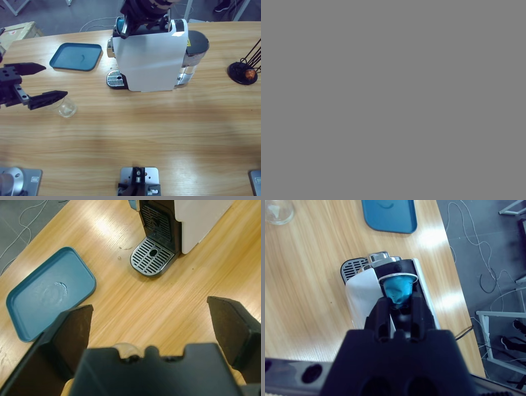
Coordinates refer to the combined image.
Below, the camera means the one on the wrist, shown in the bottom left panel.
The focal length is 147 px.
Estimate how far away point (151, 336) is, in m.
0.308
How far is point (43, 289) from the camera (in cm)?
38.9
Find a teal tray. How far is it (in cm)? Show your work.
Location: (51, 293)
Opposite edges: (12, 322), (85, 264)
Apparent size = √((85 - 12)² + (322 - 264)²) = 93 px
Real size ≈ 24.3 cm
Distance = focal length × real size / apparent size = 147 × 24.3 / 93 = 38.4 cm
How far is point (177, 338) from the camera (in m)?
0.296
